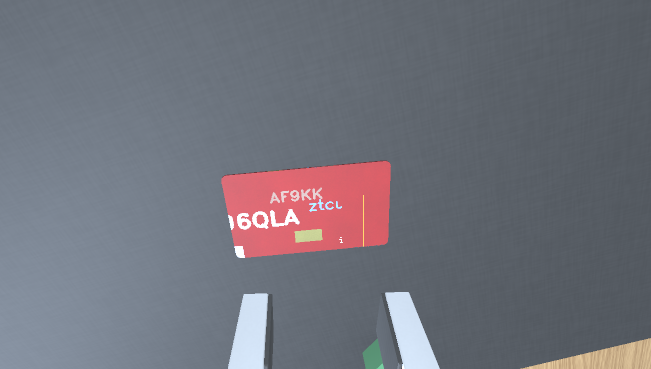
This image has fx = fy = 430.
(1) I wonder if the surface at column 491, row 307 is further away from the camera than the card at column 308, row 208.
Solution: yes
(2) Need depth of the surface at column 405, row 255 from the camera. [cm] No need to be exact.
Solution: 25cm, roughly.
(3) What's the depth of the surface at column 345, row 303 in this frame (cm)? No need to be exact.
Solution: It's 27cm away.
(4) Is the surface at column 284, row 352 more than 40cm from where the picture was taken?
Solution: no
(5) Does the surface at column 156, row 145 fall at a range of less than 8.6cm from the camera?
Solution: no
